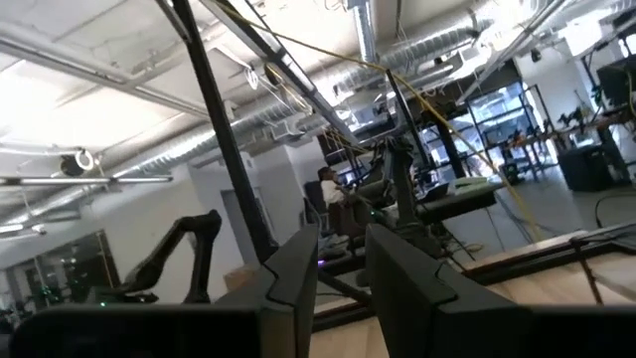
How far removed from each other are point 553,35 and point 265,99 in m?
4.591

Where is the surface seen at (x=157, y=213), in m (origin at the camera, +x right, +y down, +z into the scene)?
(-2.595, 0.524, 5.258)

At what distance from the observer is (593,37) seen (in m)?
4.681

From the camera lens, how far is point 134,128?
4616mm

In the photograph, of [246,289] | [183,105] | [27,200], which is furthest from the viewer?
[27,200]

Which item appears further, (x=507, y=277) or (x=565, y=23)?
(x=565, y=23)

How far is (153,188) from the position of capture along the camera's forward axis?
17.492 feet

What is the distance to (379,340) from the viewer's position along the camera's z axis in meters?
0.612

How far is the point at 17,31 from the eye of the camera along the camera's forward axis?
241.8 centimetres

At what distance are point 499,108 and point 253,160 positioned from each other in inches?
168.45

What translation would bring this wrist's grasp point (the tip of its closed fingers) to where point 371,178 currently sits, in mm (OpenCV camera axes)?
(103, -24, 559)

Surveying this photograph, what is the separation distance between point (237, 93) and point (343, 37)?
1734 mm

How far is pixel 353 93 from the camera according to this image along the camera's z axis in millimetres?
5649

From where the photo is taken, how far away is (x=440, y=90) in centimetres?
577.5

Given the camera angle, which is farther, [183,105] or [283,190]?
[283,190]

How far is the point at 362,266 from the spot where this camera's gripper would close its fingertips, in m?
1.089

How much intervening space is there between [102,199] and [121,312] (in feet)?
20.514

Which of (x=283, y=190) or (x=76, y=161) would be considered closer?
(x=76, y=161)

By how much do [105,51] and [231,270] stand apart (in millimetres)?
3653

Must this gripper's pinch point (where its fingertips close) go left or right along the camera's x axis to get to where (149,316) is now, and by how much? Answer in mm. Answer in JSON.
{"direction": "left", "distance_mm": 29}

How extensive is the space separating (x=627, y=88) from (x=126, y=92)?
551.7 cm

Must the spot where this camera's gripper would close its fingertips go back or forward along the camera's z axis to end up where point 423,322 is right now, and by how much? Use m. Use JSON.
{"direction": "back", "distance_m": 0.044}

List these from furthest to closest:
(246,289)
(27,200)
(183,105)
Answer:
(27,200), (183,105), (246,289)

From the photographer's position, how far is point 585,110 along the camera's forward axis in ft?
14.773

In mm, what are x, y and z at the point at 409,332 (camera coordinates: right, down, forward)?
(21, 34, 72)

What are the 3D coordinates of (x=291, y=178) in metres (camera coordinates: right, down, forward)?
(-0.425, -0.047, 5.627)

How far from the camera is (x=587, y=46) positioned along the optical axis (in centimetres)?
472.0
